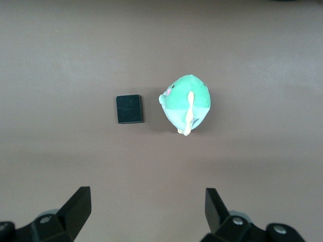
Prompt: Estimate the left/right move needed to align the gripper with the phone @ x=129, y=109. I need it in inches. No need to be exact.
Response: 3 inches to the left.

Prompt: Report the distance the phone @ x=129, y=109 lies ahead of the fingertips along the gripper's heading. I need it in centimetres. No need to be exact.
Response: 43 centimetres.

